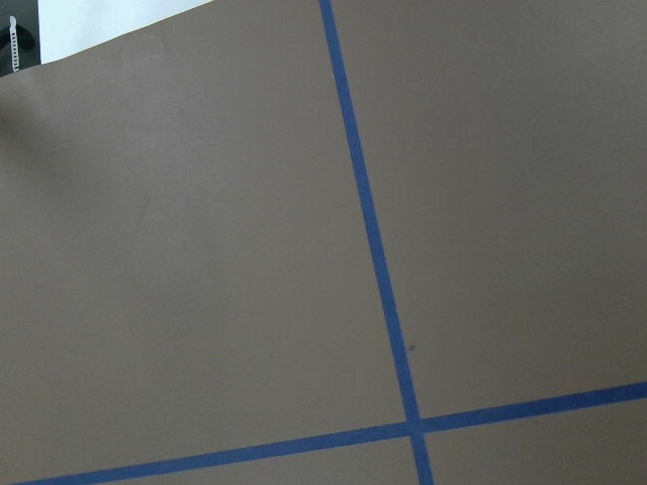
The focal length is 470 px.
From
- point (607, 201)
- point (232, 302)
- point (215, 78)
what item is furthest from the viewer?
point (215, 78)

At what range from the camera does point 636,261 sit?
33.4 centimetres

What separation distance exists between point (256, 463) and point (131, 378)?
130mm

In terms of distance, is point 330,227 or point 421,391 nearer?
point 421,391

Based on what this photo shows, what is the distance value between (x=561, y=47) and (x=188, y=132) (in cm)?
32.1

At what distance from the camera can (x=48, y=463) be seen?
1.336 feet

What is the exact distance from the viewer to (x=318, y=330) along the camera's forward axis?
37.5cm

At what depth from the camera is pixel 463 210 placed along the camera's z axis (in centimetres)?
36.5

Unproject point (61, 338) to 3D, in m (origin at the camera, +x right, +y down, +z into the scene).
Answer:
(-0.237, 0.085, 0.423)

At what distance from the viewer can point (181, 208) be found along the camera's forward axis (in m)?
0.418

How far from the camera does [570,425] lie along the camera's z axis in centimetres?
32.7

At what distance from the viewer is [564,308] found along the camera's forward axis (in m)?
0.339

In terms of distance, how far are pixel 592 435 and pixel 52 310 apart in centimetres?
45.3

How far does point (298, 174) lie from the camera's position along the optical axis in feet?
1.310

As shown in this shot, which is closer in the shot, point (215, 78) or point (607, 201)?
point (607, 201)

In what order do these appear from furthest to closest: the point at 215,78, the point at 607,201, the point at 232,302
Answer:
1. the point at 215,78
2. the point at 232,302
3. the point at 607,201

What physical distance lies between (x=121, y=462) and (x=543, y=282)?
0.369m

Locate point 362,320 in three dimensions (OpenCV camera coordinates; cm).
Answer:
(3.1, 6.0, 36.9)

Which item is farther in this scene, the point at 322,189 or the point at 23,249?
the point at 23,249

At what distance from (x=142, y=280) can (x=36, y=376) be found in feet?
0.432

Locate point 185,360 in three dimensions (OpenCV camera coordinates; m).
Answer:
(-0.116, 0.097, 0.395)

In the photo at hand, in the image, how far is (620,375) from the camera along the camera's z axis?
32.4cm

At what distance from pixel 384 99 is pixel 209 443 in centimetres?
31.7
